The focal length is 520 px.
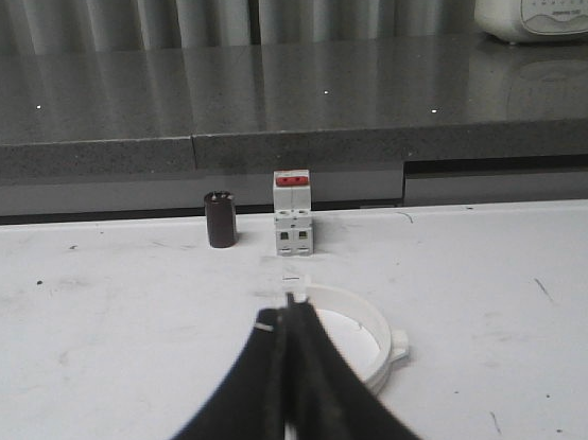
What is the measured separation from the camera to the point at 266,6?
109.4cm

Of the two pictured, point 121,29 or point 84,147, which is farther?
point 121,29

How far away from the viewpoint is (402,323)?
0.41 metres

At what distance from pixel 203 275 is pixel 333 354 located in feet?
1.33

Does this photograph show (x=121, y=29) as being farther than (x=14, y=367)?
Yes

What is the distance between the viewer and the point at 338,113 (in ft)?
1.98

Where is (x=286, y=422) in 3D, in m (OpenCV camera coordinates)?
(-0.001, 0.031, 0.082)

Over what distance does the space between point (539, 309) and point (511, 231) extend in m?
0.13

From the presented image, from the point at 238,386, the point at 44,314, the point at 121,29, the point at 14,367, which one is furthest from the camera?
the point at 121,29

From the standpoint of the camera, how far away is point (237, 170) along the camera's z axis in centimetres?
57.6

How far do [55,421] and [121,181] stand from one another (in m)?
0.30

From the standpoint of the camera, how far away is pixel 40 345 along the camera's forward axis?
0.41 m

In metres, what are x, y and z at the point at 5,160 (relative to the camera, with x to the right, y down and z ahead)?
(-0.313, -0.065, 0.561)

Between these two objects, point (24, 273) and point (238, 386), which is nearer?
point (238, 386)

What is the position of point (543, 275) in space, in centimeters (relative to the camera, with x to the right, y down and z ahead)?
(21.7, 4.8, 46.7)

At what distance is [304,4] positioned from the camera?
3.642ft

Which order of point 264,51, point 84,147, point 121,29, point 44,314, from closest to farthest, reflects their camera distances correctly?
1. point 44,314
2. point 84,147
3. point 264,51
4. point 121,29

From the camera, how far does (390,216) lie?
575 mm

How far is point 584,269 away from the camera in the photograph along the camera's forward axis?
1.545 ft

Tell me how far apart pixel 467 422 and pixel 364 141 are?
309 millimetres

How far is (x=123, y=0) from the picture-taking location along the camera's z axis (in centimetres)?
111.0

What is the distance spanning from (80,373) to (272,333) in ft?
1.08

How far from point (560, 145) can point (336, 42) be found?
0.62 meters
